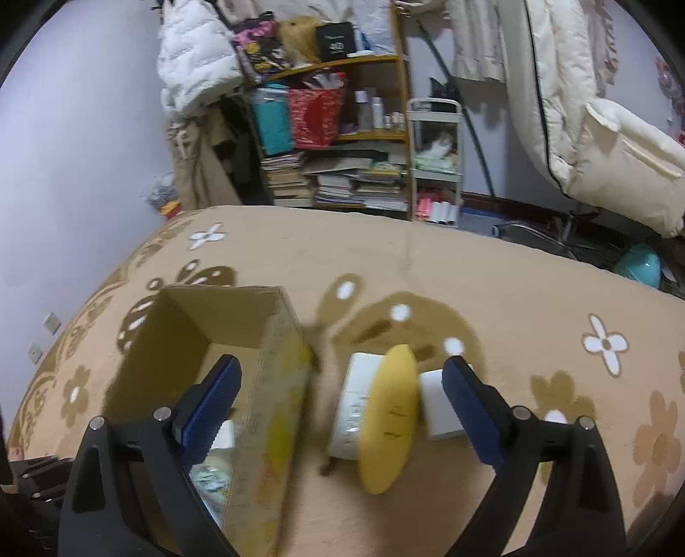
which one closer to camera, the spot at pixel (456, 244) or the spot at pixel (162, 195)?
The spot at pixel (456, 244)
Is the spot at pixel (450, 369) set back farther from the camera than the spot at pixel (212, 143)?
No
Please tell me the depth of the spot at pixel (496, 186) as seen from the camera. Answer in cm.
106.3 cm
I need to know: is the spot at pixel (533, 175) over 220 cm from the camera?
No
